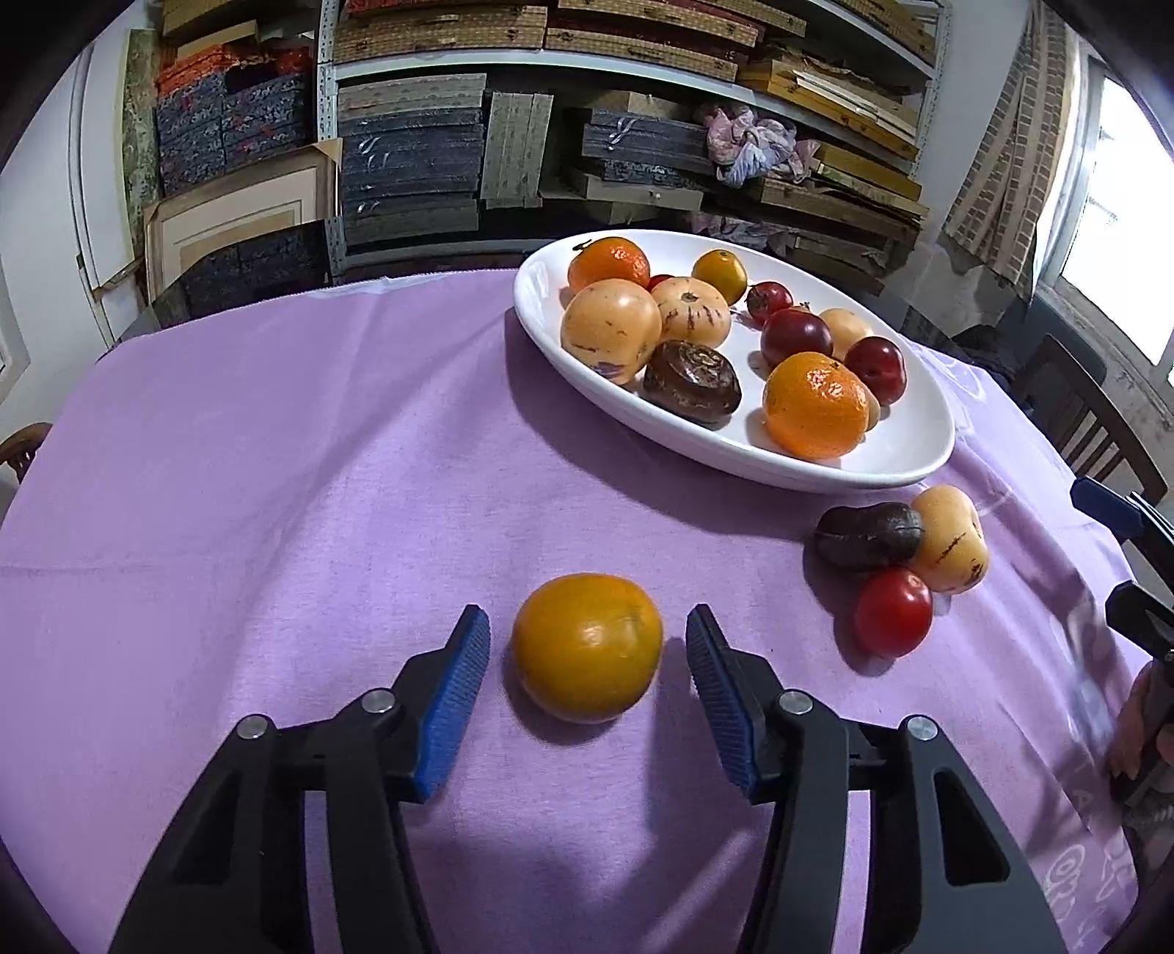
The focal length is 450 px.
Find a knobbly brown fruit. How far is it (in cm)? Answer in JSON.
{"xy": [693, 381], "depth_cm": 17.5}
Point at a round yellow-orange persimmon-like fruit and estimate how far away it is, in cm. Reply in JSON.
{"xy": [587, 646], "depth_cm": 9.7}
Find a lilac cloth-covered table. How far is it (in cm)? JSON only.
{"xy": [257, 456], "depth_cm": 16.1}
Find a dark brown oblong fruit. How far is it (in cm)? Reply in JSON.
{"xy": [869, 536], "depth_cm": 12.9}
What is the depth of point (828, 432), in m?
0.163
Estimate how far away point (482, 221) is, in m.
1.084
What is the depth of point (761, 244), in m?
1.178
